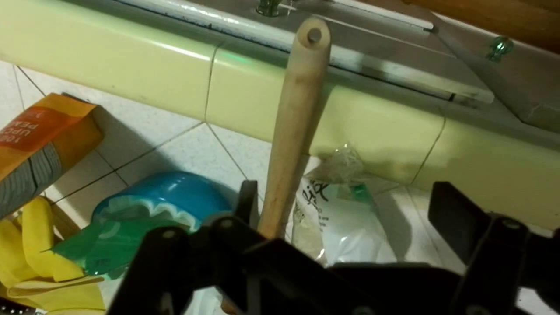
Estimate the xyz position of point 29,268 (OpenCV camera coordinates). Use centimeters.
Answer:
(-25.5, 11.2, 32.7)

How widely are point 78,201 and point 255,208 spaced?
0.825 ft

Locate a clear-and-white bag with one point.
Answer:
(349, 223)

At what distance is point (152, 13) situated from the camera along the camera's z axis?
0.743 ft

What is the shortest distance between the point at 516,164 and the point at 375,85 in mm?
105

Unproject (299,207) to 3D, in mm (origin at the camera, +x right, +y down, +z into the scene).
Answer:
(13, 36, 240)

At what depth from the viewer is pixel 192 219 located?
222mm

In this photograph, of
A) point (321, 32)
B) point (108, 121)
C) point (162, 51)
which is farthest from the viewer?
point (108, 121)

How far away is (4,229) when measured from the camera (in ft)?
1.05

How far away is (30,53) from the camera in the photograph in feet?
0.74

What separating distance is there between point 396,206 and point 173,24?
0.21 m

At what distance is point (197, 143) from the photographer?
9.81 inches

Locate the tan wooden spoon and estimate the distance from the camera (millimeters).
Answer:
[291, 127], 201 millimeters

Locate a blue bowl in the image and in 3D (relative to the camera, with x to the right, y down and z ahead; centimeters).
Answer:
[179,193], at (-7.4, 2.5, 23.3)

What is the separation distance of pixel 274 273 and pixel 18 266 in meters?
0.36

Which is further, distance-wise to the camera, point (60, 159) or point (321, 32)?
point (60, 159)

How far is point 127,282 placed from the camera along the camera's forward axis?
86mm

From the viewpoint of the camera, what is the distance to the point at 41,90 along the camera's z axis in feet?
0.82

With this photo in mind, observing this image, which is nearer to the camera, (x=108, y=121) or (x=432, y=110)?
(x=432, y=110)

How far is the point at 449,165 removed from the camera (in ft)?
0.72
